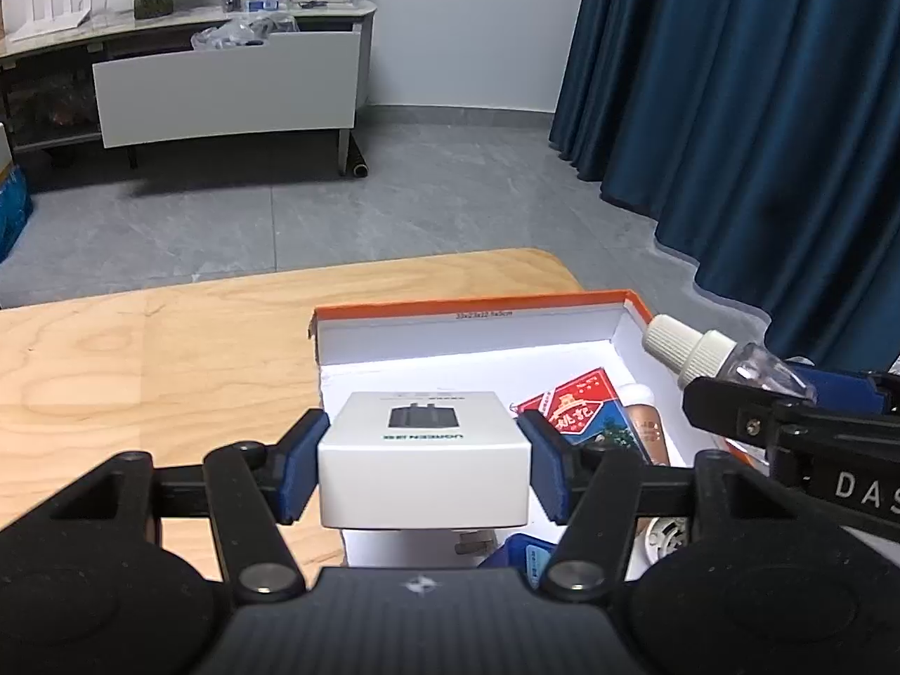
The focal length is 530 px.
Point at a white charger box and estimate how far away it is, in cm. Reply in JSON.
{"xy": [400, 461], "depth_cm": 11.7}
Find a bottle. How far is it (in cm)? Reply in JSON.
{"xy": [708, 362], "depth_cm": 16.4}
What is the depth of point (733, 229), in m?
1.054
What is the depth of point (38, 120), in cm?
104.1
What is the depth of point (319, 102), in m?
1.105
